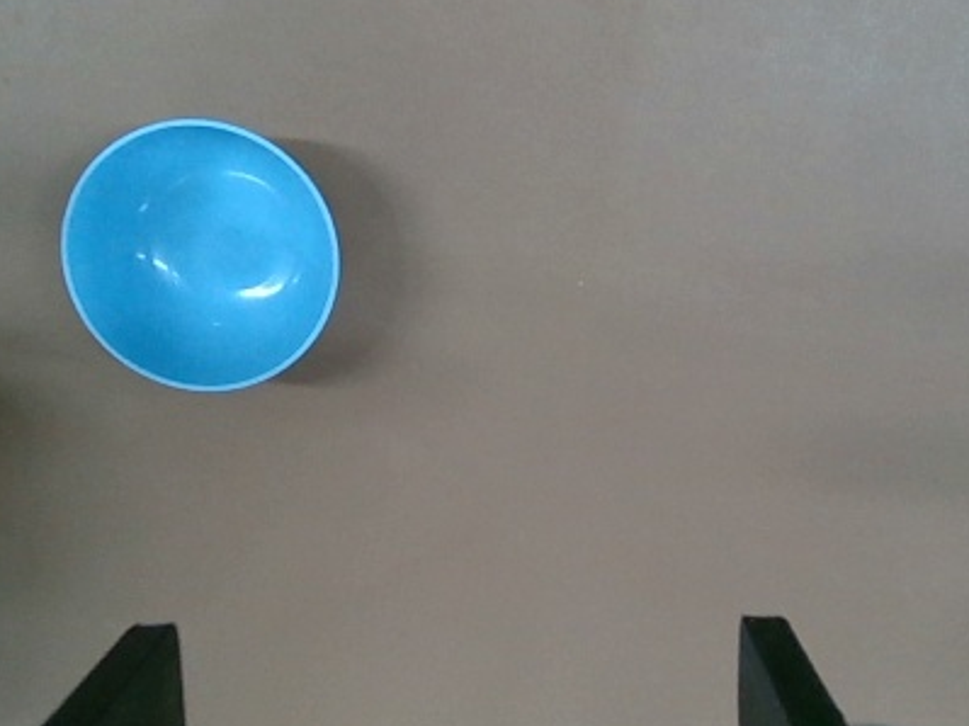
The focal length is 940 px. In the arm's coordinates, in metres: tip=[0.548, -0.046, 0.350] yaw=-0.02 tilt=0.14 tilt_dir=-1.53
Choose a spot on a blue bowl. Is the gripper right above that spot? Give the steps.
Blue bowl: pixel (202, 246)
Where the gripper would land: (499, 250)
Offset right in the image ≈ -0.158 m
Offset up in the image ≈ 0.008 m
Image right, in the arm's axes = (cos(yaw), sin(yaw)) = (cos(-0.02), sin(-0.02)) = (1.000, -0.020)
Image up, in the arm's axes = (-sin(yaw), cos(yaw)) = (0.020, 1.000)
Move = offset right · image right + offset up · image up = -0.158 · (1.000, -0.020) + 0.008 · (0.020, 1.000) = (-0.158, 0.011) m
Target = tip + move = (0.548, -0.046) + (-0.158, 0.011) = (0.390, -0.035) m
Length of the move = √((-0.158)² + 0.011²) = 0.158 m
Lined up (within 0.02 m)? 0.158 ≥ 0.02, so no
